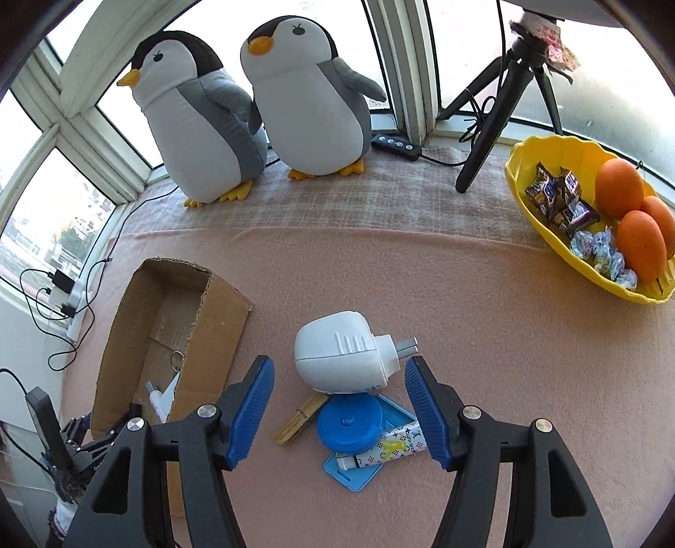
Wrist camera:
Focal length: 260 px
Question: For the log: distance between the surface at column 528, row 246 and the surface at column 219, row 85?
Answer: Around 39.6 centimetres.

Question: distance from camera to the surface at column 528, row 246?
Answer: It's 19.9 centimetres away.

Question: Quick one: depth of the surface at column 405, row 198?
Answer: Its depth is about 26.1 centimetres.

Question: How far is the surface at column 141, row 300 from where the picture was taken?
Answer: About 27.0 centimetres.

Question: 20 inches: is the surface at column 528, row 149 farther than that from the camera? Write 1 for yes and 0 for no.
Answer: 0

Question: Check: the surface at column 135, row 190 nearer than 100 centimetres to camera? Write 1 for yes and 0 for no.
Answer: 1

